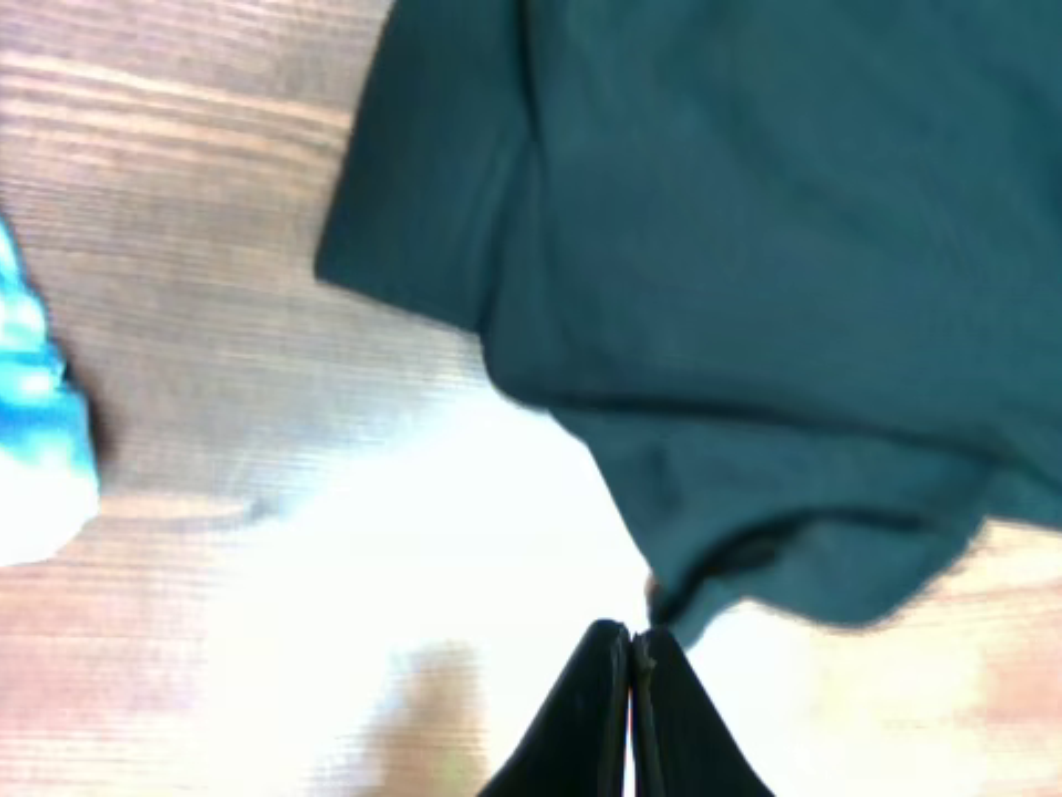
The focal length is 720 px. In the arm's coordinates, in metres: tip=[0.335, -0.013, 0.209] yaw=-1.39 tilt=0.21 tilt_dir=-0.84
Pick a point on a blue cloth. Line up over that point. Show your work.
Blue cloth: at (9, 468)
Going straight down, the gripper lands at: (541, 305)
Error right in the image ≈ -0.189 m
Error up in the image ≈ -0.046 m
Image right, in the arm's axes = (cos(yaw), sin(yaw)) = (cos(-1.39), sin(-1.39)) = (0.180, -0.984)
Image up, in the arm's axes = (-sin(yaw), cos(yaw)) = (0.984, 0.180)
Move = error right × image right + error up × image up = -0.189 × (0.180, -0.984) + (-0.046) × (0.984, 0.180) = (-0.079, 0.178) m
Target = tip + move = (0.335, -0.013) + (-0.079, 0.178) = (0.256, 0.165) m
Length of the move = √((-0.079)² + 0.178²) = 0.195 m
Lined up before moving (within 0.02 m)? 0.195 ≥ 0.02, so no
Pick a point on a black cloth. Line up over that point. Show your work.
Black cloth: at (890, 255)
Going straight down, the gripper lands at: (541, 305)
Error right in the image ≈ 0.152 m
Error up in the image ≈ 0.018 m
Image right, in the arm's axes = (cos(yaw), sin(yaw)) = (cos(-1.39), sin(-1.39)) = (0.180, -0.984)
Image up, in the arm's axes = (-sin(yaw), cos(yaw)) = (0.984, 0.180)
Move = error right × image right + error up × image up = 0.152 × (0.180, -0.984) + 0.018 × (0.984, 0.180) = (0.045, -0.146) m
Target = tip + move = (0.335, -0.013) + (0.045, -0.146) = (0.380, -0.159) m
Length of the move = √(0.045² + (-0.146)²) = 0.153 m
Lined up before moving (within 0.02 m)? 0.153 ≥ 0.02, so no
